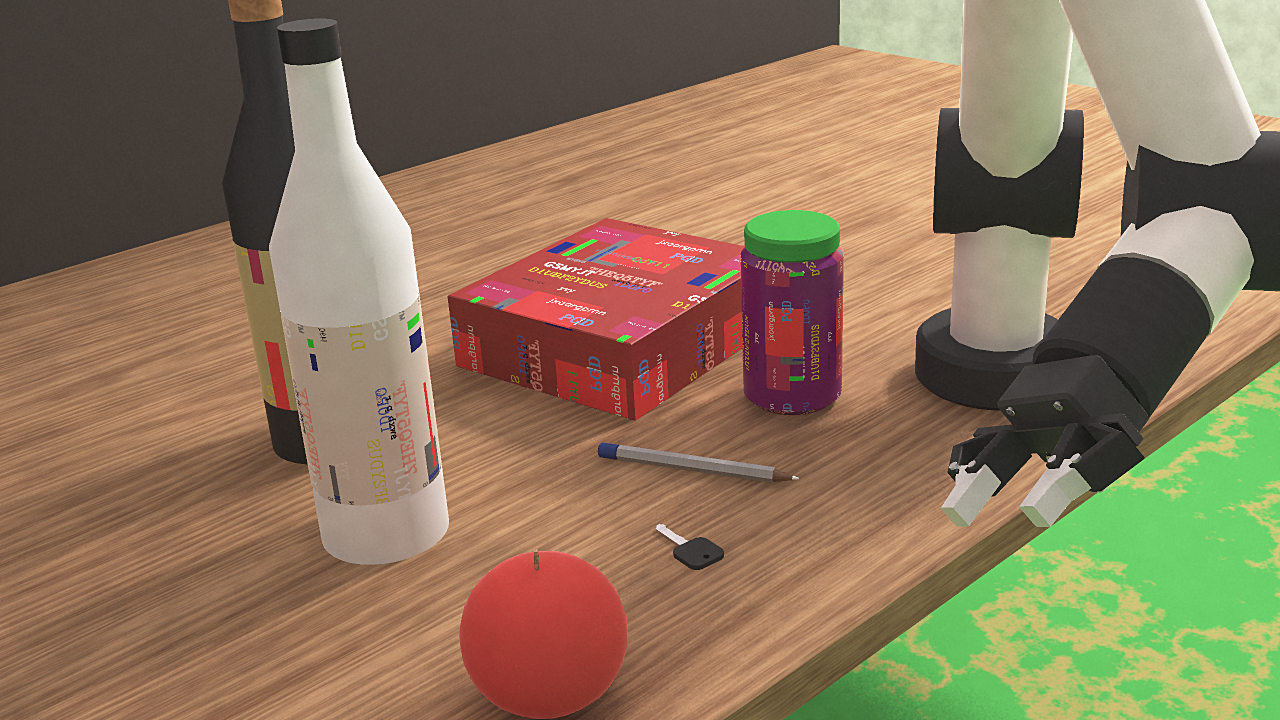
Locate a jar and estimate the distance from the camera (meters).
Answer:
(792,311), 0.882 meters

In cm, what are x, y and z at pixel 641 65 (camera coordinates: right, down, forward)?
(0.2, -36.1, 166.8)

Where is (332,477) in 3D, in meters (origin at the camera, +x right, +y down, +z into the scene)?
(-0.173, 0.066, 0.763)

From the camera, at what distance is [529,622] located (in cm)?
61.8

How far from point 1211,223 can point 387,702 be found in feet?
1.54

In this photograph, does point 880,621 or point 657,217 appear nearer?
point 880,621

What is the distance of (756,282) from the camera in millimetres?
885

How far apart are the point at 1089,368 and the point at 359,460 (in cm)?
38.8

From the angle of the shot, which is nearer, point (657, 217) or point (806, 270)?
point (806, 270)

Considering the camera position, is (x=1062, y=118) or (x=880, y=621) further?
(x=1062, y=118)

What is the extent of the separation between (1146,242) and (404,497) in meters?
0.42

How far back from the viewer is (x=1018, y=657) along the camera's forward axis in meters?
2.03

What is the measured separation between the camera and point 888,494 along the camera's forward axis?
32.42 inches

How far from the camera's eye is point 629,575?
760 mm

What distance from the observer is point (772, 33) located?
1811 millimetres

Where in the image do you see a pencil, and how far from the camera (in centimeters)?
[693,463], 85.5 centimeters

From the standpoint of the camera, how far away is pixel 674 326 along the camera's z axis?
0.94m

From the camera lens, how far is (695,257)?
1.03 meters

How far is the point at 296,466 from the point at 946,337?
448 mm
